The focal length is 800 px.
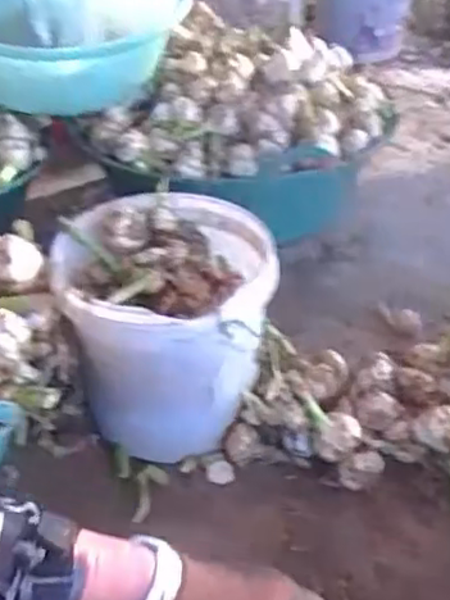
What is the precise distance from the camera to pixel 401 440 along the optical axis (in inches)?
36.64

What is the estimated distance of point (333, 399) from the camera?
37.84 inches

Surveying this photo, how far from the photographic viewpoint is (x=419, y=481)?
3.036 feet

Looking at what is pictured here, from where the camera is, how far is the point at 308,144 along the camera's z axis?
46.30 inches

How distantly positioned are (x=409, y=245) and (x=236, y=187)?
38.9 centimetres

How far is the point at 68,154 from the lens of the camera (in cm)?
140.7

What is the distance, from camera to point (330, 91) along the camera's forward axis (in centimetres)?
134.6

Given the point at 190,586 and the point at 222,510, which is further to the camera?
the point at 222,510

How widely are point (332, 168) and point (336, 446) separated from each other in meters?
0.464

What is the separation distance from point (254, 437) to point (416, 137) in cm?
93.3

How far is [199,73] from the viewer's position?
49.96 inches

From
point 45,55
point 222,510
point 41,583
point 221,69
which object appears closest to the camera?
point 41,583

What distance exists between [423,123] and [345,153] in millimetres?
511

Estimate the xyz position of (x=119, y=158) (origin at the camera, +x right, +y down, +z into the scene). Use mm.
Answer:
(-156, -206, 1203)

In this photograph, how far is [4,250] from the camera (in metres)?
0.844

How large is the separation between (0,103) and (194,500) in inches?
26.50

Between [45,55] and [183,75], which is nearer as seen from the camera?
[45,55]

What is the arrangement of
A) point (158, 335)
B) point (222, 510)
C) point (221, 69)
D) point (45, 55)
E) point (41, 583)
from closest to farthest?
1. point (41, 583)
2. point (158, 335)
3. point (222, 510)
4. point (45, 55)
5. point (221, 69)

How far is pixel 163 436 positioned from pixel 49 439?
5.64 inches

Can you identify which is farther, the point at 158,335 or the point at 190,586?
the point at 158,335

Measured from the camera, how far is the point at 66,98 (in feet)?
3.885

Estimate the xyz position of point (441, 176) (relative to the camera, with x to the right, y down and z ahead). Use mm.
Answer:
(401, -224, 1523)

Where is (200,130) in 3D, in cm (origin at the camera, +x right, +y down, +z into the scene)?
(-3.7, -24.7, 121.4)
